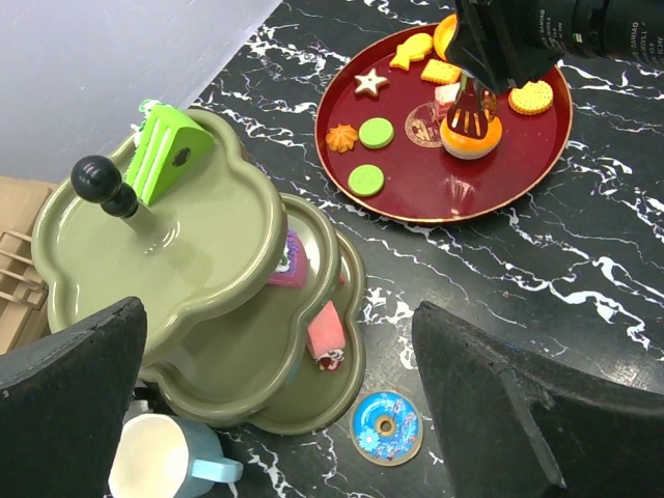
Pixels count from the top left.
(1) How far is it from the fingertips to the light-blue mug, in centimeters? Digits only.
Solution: 31.5
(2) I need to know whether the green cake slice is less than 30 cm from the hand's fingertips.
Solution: yes
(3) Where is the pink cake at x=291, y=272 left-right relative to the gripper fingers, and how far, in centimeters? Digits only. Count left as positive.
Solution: -0.8
